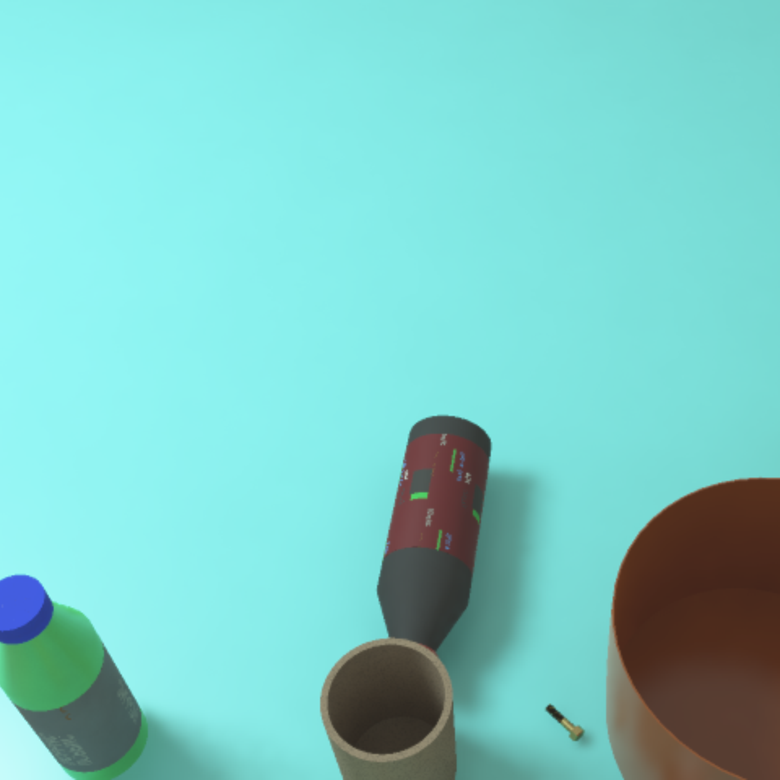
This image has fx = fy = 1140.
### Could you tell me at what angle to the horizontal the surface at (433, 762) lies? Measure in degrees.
89

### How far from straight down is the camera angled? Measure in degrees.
41

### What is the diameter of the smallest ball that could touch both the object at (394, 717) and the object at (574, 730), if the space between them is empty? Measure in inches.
2.2

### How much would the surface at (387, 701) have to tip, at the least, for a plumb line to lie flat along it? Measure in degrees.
1

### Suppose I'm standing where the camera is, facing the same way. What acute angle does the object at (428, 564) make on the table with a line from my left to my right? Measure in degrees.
80

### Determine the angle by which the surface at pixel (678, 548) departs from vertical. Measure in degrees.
1

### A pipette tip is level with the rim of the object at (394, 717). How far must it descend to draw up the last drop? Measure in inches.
3.3

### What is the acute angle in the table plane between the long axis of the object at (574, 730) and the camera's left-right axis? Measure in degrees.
49

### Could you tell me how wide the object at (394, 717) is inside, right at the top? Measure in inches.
2.3

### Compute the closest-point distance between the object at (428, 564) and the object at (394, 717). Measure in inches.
0.3

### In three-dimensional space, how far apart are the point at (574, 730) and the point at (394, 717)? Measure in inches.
4.1

